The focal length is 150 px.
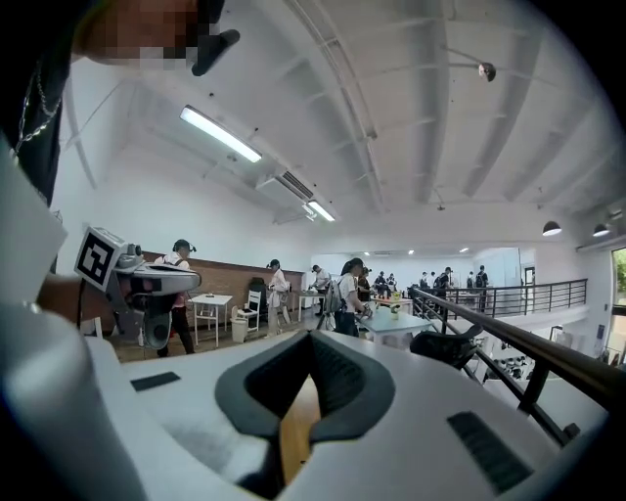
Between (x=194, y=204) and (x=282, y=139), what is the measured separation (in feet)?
6.04

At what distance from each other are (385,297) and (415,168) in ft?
10.28

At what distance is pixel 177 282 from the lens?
0.587 feet

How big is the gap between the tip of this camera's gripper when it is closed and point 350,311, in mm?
1804

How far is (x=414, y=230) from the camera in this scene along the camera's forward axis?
11.648 feet

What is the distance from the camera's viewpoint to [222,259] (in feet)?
8.72

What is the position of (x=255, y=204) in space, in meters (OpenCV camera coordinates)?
(-1.397, -1.114, 3.333)

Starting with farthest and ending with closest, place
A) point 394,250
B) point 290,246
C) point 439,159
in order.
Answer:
point 290,246 > point 394,250 > point 439,159

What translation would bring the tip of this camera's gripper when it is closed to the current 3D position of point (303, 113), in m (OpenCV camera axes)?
(-0.129, -1.896, 1.450)

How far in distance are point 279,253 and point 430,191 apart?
165.89 inches

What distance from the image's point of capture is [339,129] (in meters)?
1.79

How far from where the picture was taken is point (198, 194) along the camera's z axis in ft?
6.97

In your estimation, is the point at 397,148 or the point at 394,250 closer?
the point at 397,148

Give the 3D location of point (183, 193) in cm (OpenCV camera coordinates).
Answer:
(-217.4, -96.8, 189.3)

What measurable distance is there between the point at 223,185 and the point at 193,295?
7.061 ft

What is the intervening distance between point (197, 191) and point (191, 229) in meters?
0.69

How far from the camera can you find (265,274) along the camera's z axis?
3.70m

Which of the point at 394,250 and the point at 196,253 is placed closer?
the point at 196,253

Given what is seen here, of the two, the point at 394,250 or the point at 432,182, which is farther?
the point at 394,250

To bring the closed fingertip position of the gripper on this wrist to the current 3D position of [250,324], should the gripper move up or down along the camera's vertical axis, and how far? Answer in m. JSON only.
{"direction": "down", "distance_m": 1.581}

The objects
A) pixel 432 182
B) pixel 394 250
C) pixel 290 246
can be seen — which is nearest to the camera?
pixel 432 182

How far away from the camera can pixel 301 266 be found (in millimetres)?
5068

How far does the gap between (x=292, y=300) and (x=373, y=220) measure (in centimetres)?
349.0

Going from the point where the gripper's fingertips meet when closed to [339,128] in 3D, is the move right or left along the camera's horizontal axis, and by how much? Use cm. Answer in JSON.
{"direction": "right", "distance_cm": 38.6}

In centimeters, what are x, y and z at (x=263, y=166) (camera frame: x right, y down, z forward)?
(-87.4, -147.1, 229.4)

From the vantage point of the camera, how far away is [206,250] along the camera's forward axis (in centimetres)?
236.3

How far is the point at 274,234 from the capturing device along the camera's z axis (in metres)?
3.94
